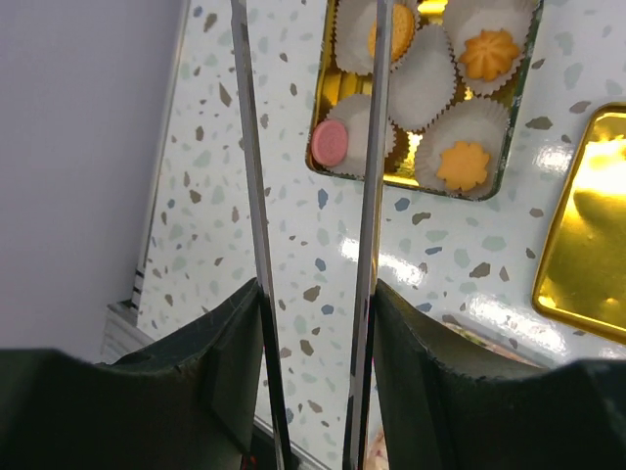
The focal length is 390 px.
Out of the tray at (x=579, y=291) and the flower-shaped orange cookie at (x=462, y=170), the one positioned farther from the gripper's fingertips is the tray.
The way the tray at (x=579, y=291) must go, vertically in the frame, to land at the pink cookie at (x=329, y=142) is up.
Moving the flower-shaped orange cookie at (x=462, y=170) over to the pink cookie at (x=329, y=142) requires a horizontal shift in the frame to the left.
